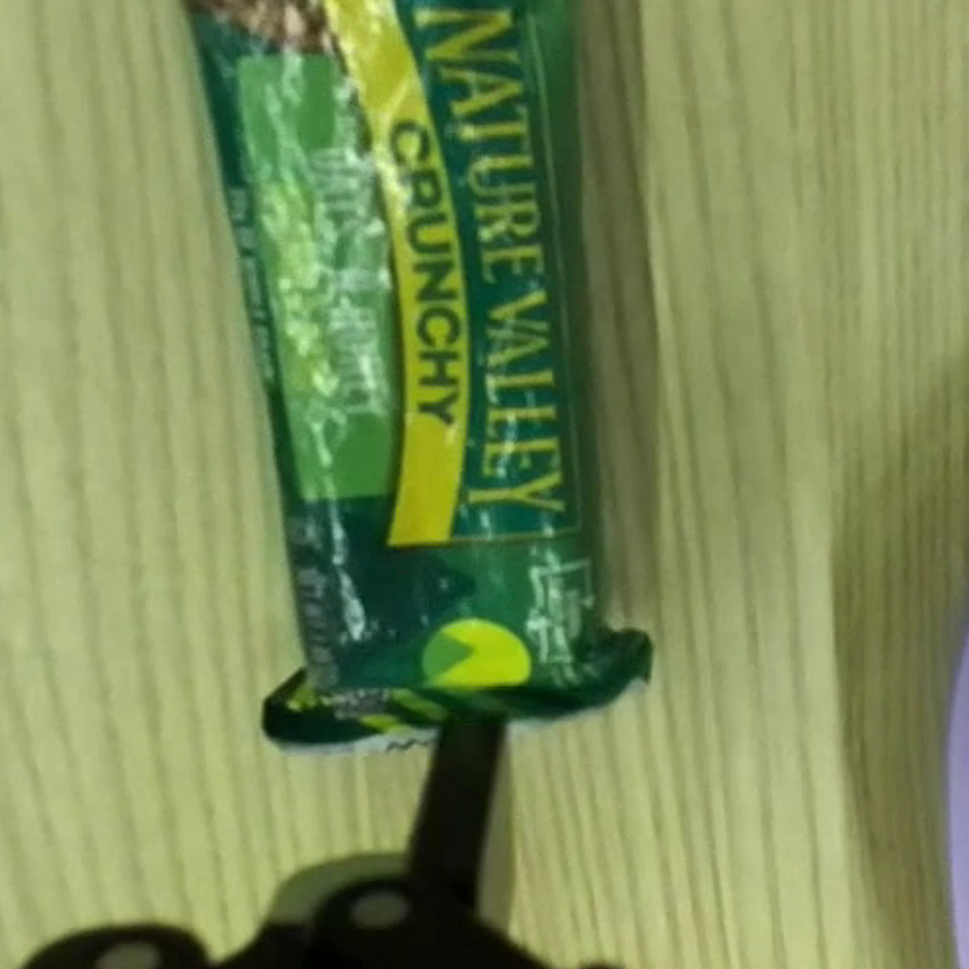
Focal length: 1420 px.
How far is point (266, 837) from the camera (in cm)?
22.1
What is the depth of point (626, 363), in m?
0.20
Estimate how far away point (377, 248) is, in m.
0.17
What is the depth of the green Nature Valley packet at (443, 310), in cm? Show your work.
Real size ≈ 4.1 cm
Endpoints: (253, 332), (584, 294)
Apparent size = √((584 - 253)² + (332 - 294)²) = 333 px
Depth = focal length · real size / apparent size = 1420 · 4.1 / 333 = 17.5 cm
